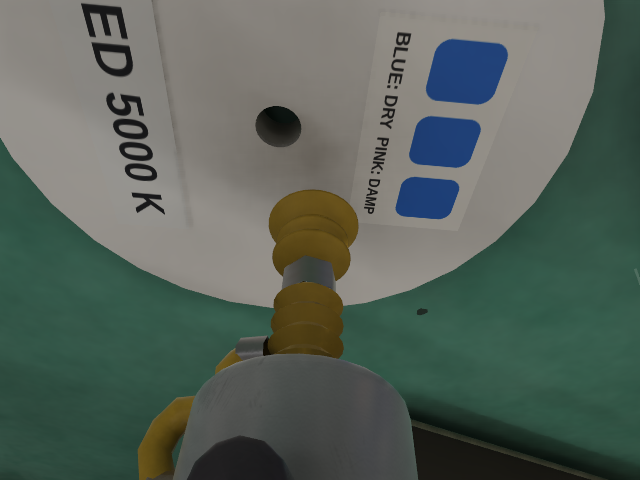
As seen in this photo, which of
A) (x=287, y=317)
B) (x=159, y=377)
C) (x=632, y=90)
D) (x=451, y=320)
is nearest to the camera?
(x=287, y=317)

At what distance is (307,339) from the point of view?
90mm

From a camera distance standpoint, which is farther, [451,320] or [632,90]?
[451,320]

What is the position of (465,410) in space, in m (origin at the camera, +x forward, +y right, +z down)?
(0.288, 0.093, 0.109)

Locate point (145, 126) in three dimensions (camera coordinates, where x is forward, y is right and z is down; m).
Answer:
(0.136, -0.053, -0.034)

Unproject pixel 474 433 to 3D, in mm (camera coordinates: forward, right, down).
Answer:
(310, 107, 134)

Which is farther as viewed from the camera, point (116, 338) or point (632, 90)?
point (116, 338)

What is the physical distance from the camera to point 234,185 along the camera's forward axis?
0.151 metres

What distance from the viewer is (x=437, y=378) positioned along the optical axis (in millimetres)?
262

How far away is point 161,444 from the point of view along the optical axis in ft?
0.269

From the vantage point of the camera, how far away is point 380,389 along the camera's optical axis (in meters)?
0.072

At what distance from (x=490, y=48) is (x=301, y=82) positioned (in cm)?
5.1

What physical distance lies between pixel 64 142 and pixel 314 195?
8.6 cm

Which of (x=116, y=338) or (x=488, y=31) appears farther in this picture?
(x=116, y=338)

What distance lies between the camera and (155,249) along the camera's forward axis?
17.4 centimetres

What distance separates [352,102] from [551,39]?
0.175 feet

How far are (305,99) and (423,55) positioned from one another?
3.4cm

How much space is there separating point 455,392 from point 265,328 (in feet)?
0.413

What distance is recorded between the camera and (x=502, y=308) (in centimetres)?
21.5

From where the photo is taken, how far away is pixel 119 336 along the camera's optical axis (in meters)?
0.244

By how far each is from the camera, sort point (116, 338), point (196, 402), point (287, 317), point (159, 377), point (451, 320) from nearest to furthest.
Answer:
point (196, 402), point (287, 317), point (451, 320), point (116, 338), point (159, 377)

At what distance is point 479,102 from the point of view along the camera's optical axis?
0.127 metres

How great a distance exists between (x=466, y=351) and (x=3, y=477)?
0.435 meters
